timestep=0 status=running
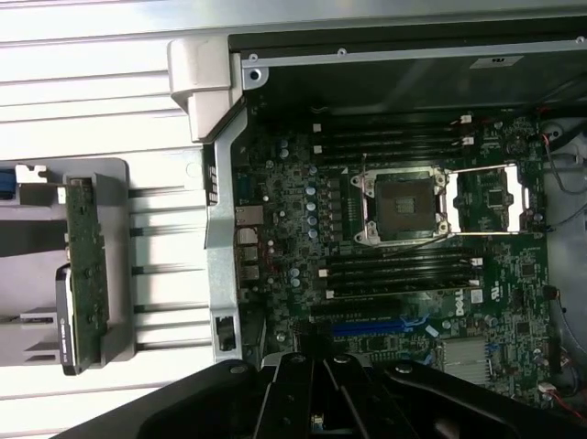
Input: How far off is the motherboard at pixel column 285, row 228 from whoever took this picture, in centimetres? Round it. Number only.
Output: 35
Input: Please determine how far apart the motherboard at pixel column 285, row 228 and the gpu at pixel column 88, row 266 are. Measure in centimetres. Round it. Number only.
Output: 18
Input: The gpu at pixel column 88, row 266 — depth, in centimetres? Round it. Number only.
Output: 31
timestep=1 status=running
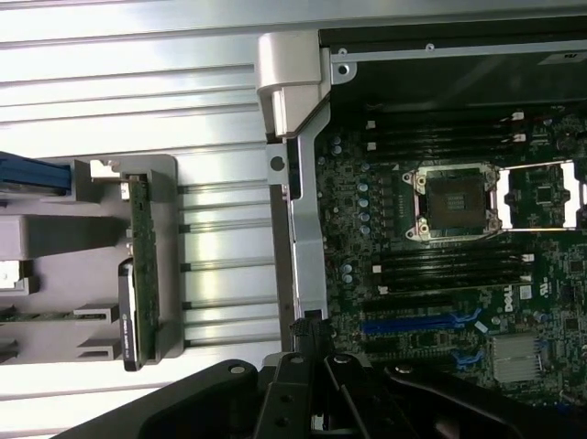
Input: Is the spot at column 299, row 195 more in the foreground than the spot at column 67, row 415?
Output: Yes.
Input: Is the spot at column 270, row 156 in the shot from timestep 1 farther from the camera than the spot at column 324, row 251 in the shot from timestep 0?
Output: No.
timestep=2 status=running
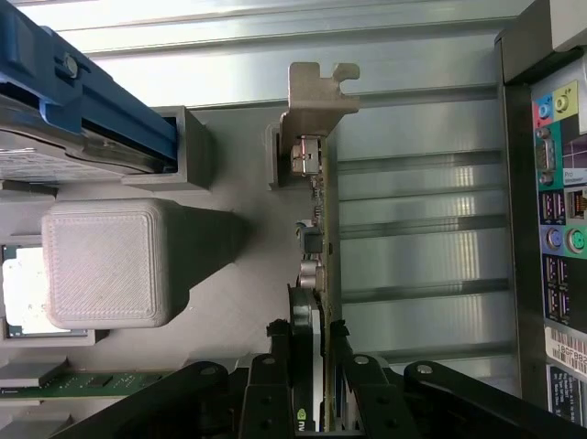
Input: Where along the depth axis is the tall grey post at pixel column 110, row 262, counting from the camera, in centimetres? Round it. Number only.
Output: 8
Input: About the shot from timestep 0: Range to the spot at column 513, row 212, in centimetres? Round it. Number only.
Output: 31
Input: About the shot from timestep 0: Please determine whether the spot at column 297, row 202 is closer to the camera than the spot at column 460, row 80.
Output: No.
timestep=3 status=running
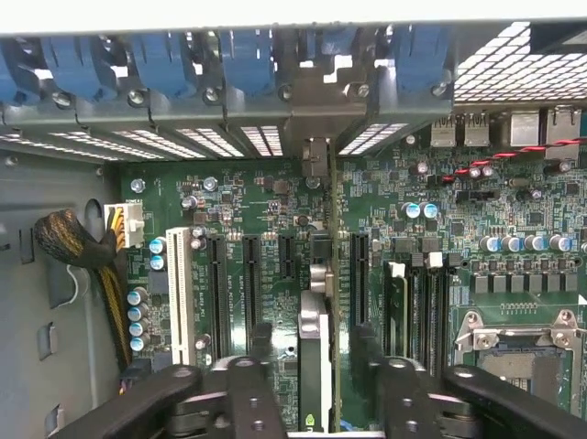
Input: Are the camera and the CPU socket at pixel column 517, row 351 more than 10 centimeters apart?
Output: Yes.
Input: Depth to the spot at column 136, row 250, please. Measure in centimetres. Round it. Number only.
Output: 21
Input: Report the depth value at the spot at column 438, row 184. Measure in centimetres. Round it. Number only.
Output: 20
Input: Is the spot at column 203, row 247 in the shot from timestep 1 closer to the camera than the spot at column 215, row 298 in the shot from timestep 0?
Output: No.
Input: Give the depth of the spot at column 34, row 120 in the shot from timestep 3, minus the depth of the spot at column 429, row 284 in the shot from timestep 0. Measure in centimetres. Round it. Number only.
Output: -26
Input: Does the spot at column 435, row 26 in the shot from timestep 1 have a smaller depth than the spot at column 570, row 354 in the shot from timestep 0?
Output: Yes.
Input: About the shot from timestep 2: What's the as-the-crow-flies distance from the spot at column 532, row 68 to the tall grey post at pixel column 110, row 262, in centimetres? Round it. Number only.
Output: 21
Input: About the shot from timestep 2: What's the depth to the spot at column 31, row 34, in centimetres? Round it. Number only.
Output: 8
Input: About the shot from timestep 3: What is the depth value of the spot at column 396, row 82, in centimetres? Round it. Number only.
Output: 9
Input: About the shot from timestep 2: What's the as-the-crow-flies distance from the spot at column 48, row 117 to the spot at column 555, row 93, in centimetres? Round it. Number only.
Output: 22
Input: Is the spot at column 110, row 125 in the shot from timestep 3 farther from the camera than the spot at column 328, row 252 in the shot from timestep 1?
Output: No.
